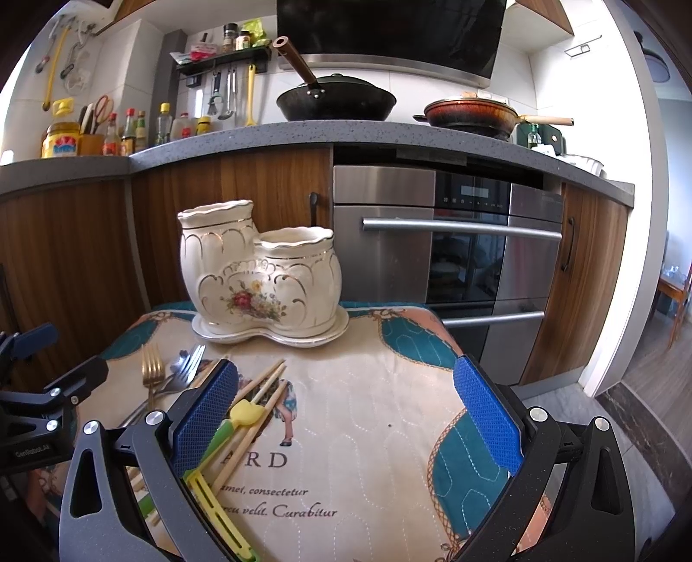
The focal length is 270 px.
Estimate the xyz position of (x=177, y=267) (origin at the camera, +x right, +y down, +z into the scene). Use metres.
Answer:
(-0.378, -0.040, 0.512)

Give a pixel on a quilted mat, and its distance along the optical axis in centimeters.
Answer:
(367, 432), 17.3 centimeters

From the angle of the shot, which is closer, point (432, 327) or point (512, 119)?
point (432, 327)

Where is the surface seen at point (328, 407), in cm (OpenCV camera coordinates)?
(-1.4, 9.8, 19.9)

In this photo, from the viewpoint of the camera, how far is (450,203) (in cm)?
49.8

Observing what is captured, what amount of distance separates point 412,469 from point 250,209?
26.6 centimetres

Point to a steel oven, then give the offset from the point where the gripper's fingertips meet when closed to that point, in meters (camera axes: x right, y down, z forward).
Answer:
(458, 250), offset (0.240, -0.111, 0.405)

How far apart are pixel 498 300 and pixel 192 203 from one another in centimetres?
73.3

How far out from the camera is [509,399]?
0.239 ft

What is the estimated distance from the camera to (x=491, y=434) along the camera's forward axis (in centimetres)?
7.1

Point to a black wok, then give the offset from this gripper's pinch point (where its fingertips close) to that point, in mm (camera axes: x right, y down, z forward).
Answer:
(337, 101), offset (-25, -512, 439)

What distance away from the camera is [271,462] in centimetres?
14.7

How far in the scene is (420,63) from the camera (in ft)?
2.54

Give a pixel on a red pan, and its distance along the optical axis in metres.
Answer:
(471,115), 0.593 metres

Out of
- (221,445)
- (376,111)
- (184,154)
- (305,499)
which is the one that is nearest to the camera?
(305,499)

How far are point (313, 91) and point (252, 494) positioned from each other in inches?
29.33

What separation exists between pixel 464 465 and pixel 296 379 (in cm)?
16.2

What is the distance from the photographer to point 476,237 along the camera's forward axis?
0.52 m

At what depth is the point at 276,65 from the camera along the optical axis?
793mm

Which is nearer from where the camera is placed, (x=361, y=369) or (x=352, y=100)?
(x=361, y=369)

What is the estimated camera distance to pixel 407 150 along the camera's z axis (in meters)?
0.56
